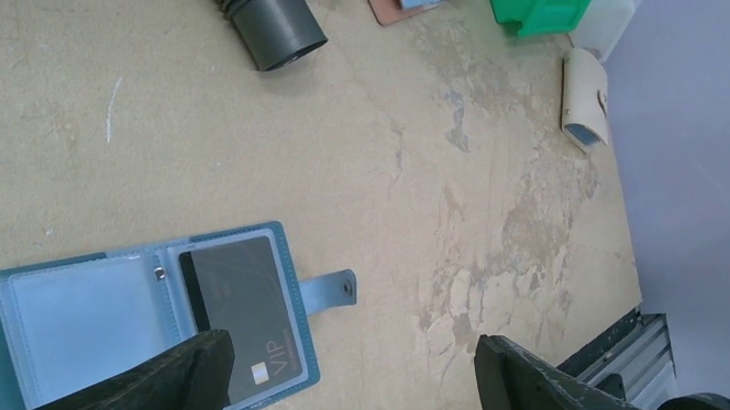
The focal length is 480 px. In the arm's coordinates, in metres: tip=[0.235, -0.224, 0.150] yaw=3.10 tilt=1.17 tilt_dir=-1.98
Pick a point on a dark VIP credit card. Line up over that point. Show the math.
Dark VIP credit card: at (229, 272)
Where the gripper would land: (190, 347)
Gap right in the picture ≈ 0.014 m
Gap up in the picture ≈ 0.041 m
Picture right, in the arm's axes = (cos(yaw), sin(yaw)) = (cos(3.10), sin(3.10)) = (-0.999, 0.042)
Picture up, in the arm's axes = (-sin(yaw), cos(yaw)) = (-0.042, -0.999)
Move = gap right × picture right + gap up × picture up = 0.014 × (-0.999, 0.042) + 0.041 × (-0.042, -0.999) = (-0.016, -0.040) m
Target = tip + move = (0.235, -0.224) + (-0.016, -0.040) = (0.219, -0.264) m
Distance to move = √((-0.016)² + (-0.040)²) = 0.043 m
Already lined up (within 0.02 m)? 0.043 ≥ 0.02, so no
